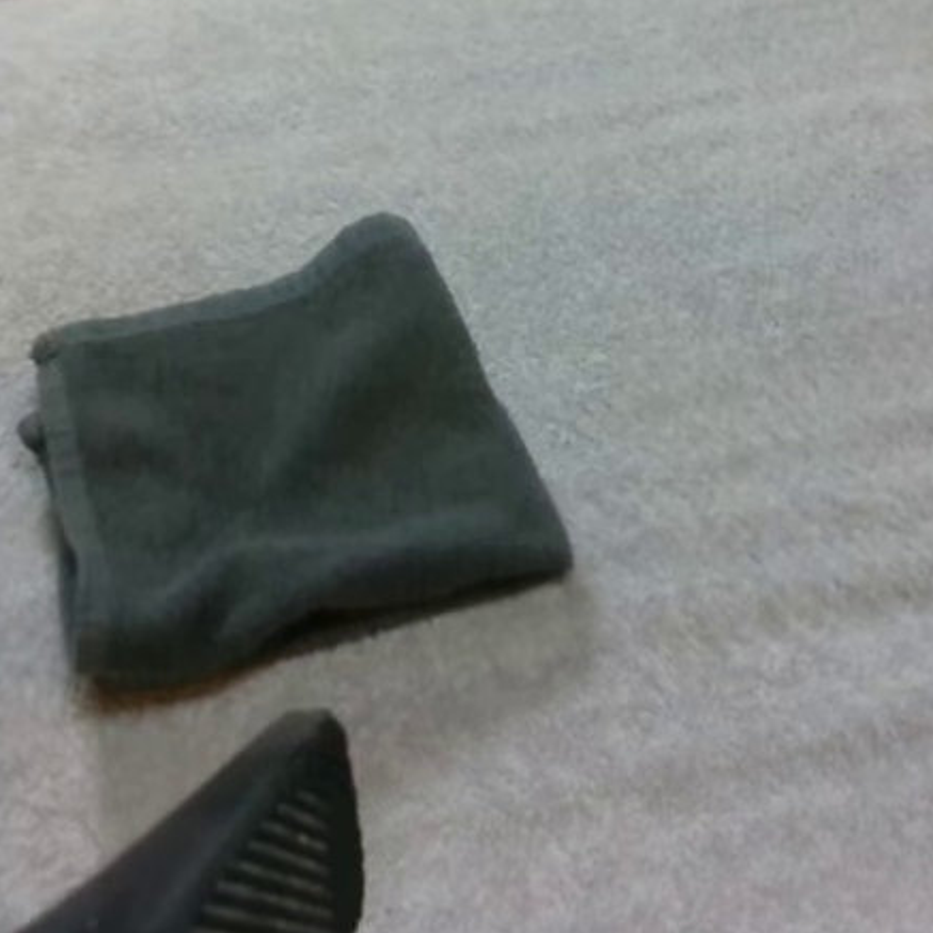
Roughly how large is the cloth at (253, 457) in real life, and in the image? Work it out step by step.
Actual size ≈ 13.5 cm
Edge pixels: (58, 515), (490, 388)
Apparent size = √((490 - 58)² + (515 - 388)²) = 450 px
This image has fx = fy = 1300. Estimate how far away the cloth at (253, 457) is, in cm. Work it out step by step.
Depth = focal length × actual size / apparent size = 1300 × 13.5 / 450 = 39.0 cm
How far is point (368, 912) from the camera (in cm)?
34.6
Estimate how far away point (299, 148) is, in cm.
53.6
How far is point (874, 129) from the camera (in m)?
0.54
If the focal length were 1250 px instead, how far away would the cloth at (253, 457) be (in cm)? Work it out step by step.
Depth = focal length × actual size / apparent size = 1250 × 13.5 / 450 = 37.5 cm
